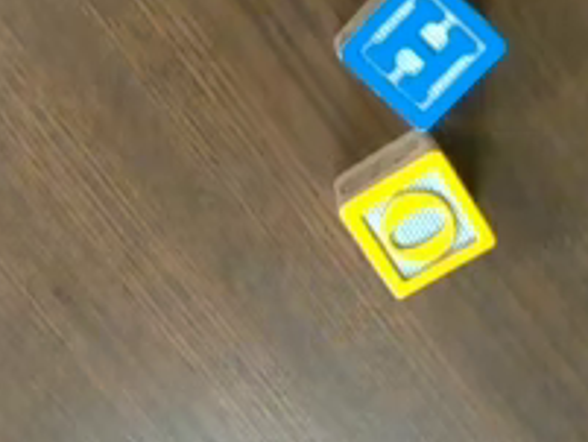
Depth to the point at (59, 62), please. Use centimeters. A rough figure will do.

27

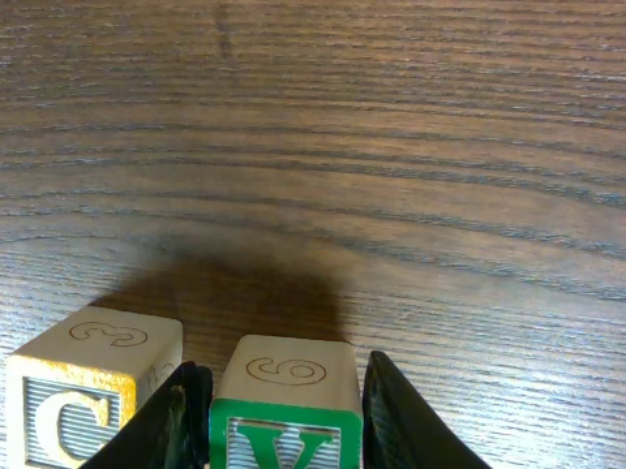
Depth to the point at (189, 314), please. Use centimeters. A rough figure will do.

11

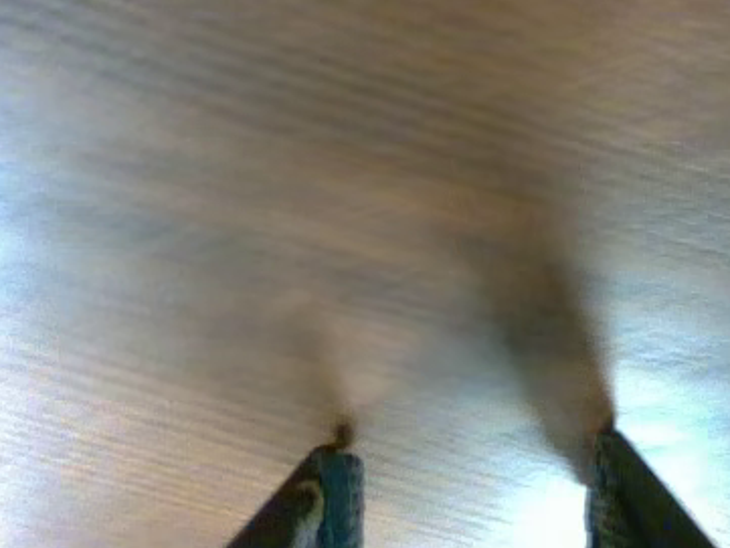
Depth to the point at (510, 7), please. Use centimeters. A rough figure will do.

7

